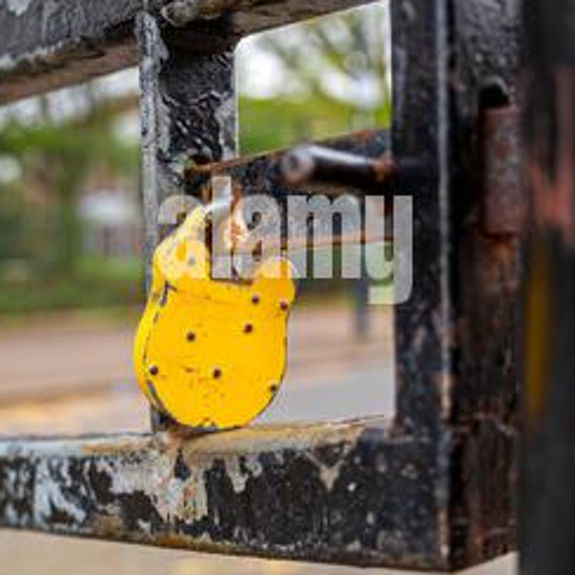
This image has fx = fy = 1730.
The metal bar at column 180, row 121 is how far from the camera? Round it. Spell it out.
Eighty-one centimetres.
From the camera, how far is the yellow padlock at column 210, row 333? Round it. Spell it out.
Seventy-seven centimetres.
Estimate the depth separation of the surface at column 38, row 486 relative to the surface at column 552, row 123. Round it. Spell it out.
Thirty centimetres.
Compute the norm of the vector from the yellow padlock at column 210, row 333 to the metal bar at column 180, row 121. Round it. Spell it out.
Eleven centimetres.
In this picture, how far from the camera is the surface at column 540, row 147? Round it. Spell it out.
Fifty-eight centimetres.
distance camera the surface at column 236, row 354
Round it. Spell it out.
Seventy-eight centimetres.
